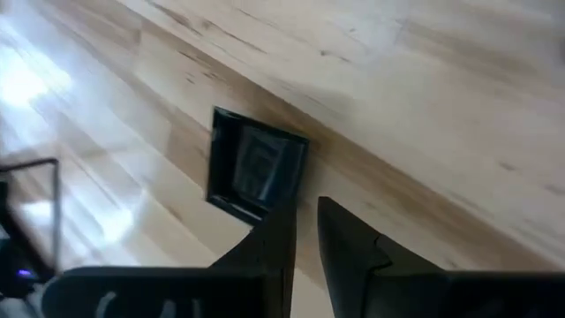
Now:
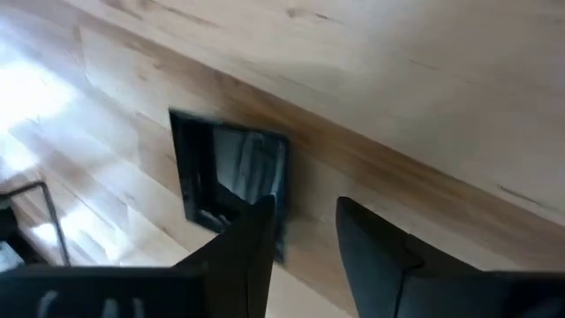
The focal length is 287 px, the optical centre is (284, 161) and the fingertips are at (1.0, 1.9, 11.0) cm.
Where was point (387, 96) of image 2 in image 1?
[384, 121]
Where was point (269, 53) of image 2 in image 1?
[301, 78]
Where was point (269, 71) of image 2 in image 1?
[298, 91]
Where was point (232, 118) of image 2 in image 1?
[262, 123]
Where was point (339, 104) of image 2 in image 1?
[348, 122]
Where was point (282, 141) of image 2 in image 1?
[303, 144]
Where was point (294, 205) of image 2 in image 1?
[300, 196]
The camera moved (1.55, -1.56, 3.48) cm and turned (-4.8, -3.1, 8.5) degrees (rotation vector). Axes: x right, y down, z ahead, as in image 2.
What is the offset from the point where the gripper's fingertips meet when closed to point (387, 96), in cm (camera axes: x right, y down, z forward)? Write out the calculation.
Same point in image 1: (384, 121)
Lens distortion: small
Without the rotation = (384, 121) rotated by (4.8, 3.1, -8.5) degrees = (395, 79)
Disparity in y = 79 - 96 = -17 px
Pixels from centre = 79 - 161 = -82 px
Depth = (focal length * move down - pixels from centre * move ahead) / disparity = (287 * (-1.56) - (-82) * 3.48) / (-17) = (-447.72 - (-285.36)) / (-17) = -162.36 / (-17) = 9.6 cm
Right of the camera = (x - centre x) * depth / focal length = (387 - 284) * 9.6 / 287 = 3.4 cm
Down from the camera = (y - centre y) * depth / focal length = (96 - 161) * 9.6 / 287 = -2.2 cm
From the fingertips = (right, down, depth) - fingertips = (3.4, -2.2, 9.6) - (1.0, 1.9, 11.0) = (2.4, -4.1, -1.4) cm
Between the fingers? no
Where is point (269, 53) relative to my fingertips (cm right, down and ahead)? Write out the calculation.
Same point in image 1: (301, 78)
Lens distortion: small
Without the rotation = (301, 78) rotated by (4.8, 3.1, -8.5) degrees = (303, 48)
Disparity in x = 303 - 269 = 34 px
Pixels from centre = 303 - 284 = 19 px
Depth = (focal length * move right - pixels from centre * move ahead) / disparity = (287 * 1.55 - 19 * 3.48) / 34 = (444.85 - 66.12) / 34 = 378.73 / 34 = 11.1 cm
Right of the camera = (x - centre x) * depth / focal length = (269 - 284) * 11.1 / 287 = -0.6 cm
Down from the camera = (y - centre y) * depth / focal length = (53 - 161) * 11.1 / 287 = -4.2 cm
From the fingertips = (right, down, depth) - fingertips = (-0.6, -4.2, 11.1) - (1.0, 1.9, 11.0) = (-1.6, -6.1, 0.1) cm
Between the fingers? no
